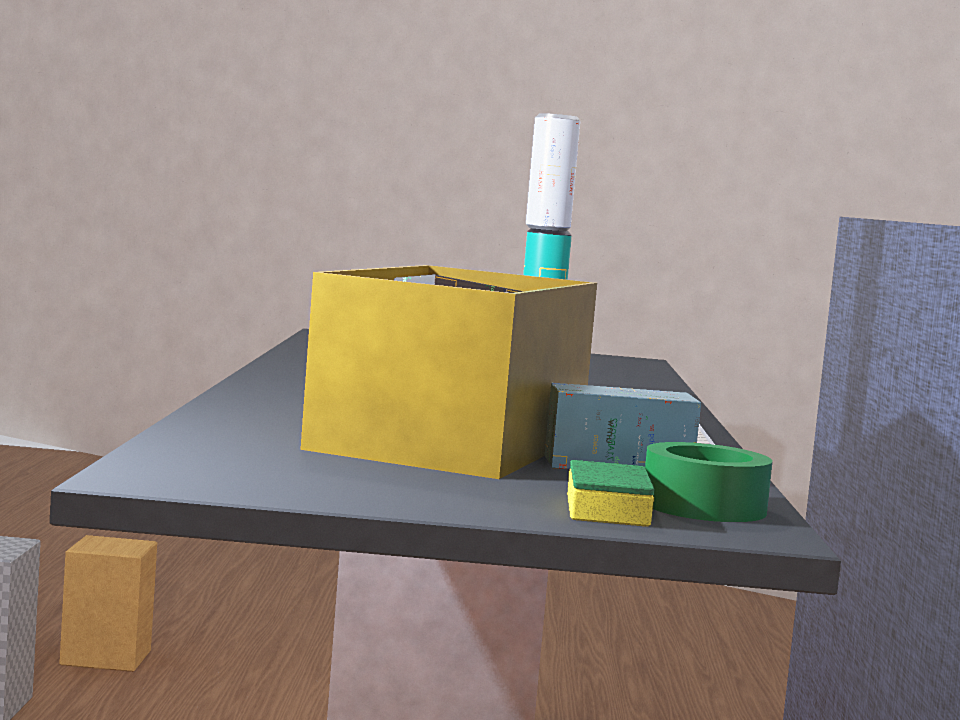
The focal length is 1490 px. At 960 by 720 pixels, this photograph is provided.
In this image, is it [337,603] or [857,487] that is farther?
[337,603]

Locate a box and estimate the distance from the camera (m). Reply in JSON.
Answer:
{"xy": [615, 423], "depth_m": 1.432}

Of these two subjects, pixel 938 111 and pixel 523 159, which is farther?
pixel 523 159

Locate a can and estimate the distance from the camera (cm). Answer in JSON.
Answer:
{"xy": [553, 172], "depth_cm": 172.8}

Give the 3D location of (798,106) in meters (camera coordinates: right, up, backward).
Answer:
(0.970, 0.772, -4.530)

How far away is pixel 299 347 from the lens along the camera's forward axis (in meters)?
2.24

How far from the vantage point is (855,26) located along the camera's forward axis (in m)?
4.43

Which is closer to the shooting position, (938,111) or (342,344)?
(342,344)

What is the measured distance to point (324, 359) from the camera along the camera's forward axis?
1403mm

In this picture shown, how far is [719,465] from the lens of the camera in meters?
1.25

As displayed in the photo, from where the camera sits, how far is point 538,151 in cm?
173.4

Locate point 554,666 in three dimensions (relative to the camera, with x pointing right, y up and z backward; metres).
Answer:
(0.190, -0.780, -3.783)

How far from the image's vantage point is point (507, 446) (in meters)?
1.37

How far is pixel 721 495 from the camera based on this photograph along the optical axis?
1.25 m

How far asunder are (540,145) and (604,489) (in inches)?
24.96

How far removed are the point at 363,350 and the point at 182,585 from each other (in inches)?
118.08

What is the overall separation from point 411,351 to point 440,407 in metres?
0.06

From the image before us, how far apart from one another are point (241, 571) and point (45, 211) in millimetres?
2257

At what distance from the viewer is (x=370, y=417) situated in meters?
1.39
